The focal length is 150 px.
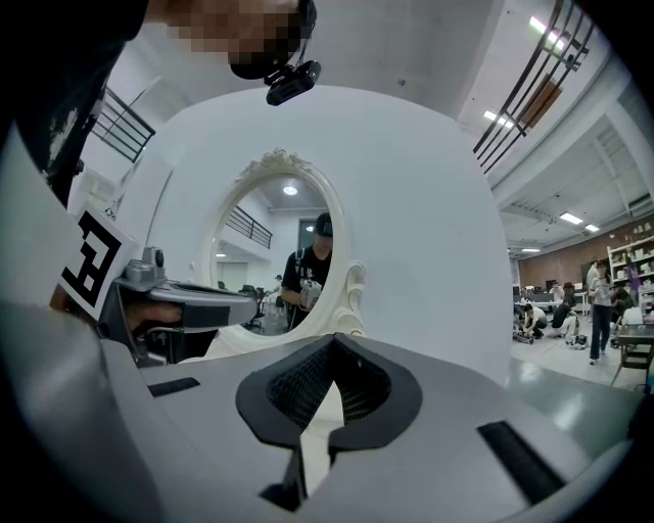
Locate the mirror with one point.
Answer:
(292, 255)

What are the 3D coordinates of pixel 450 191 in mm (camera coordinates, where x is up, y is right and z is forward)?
(243, 425, 442)

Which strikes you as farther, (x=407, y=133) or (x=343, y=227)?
(x=407, y=133)

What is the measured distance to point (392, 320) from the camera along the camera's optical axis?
37.5 centimetres

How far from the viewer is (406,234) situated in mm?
419

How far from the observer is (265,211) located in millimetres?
509

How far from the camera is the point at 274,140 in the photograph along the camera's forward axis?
0.535m

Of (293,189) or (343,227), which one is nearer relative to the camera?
(343,227)

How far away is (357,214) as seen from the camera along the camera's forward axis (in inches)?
17.32

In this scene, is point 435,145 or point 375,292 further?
point 435,145

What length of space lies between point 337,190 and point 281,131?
435 millimetres

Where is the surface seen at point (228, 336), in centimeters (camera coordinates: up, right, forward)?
(-23.3, -31.0, 38.8)

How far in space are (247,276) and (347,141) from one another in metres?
0.614

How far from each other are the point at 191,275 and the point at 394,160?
842mm

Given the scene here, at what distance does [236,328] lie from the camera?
0.418 metres

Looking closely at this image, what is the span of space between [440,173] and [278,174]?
604 mm

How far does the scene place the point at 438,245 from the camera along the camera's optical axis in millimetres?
406

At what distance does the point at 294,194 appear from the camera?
50.0 centimetres
